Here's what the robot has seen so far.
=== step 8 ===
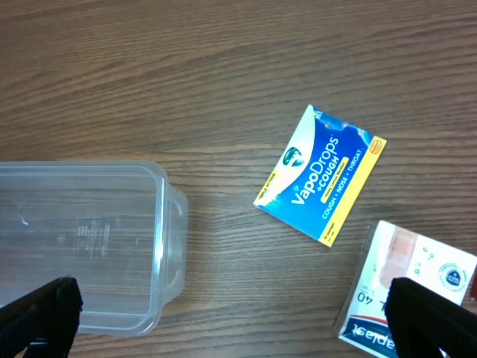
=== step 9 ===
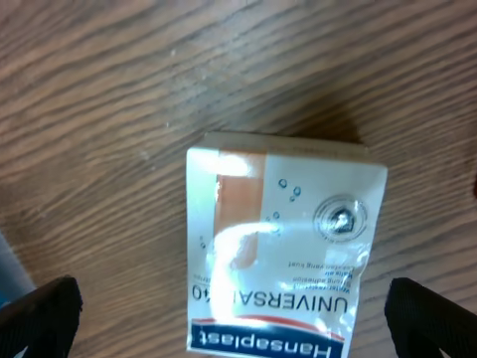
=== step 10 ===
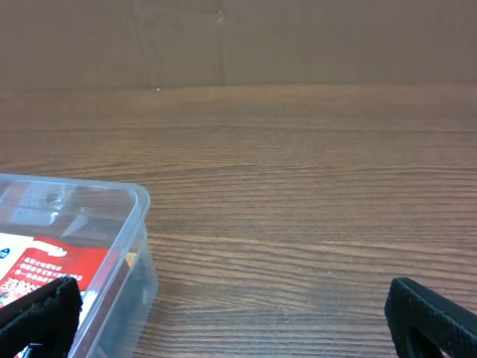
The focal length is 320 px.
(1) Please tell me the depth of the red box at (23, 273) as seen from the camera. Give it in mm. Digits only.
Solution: 236
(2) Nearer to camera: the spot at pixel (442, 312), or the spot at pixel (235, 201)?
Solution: spot at pixel (442, 312)
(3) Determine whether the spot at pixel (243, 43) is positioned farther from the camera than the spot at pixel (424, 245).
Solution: Yep
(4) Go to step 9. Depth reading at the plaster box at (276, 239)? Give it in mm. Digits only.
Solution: 132
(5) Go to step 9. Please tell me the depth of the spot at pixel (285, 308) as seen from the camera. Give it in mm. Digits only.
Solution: 142
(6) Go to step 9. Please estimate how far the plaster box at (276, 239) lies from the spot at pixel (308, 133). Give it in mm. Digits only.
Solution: 58
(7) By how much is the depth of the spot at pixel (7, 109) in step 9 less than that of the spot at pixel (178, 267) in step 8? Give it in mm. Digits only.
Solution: 149
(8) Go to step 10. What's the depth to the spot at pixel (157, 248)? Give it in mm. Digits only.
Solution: 312
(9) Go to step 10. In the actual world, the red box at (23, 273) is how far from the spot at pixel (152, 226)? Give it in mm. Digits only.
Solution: 123
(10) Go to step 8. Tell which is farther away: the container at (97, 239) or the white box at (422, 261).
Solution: container
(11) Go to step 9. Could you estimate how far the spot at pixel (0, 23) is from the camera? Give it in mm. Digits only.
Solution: 156
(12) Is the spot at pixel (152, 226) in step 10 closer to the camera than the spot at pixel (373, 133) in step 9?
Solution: Nope
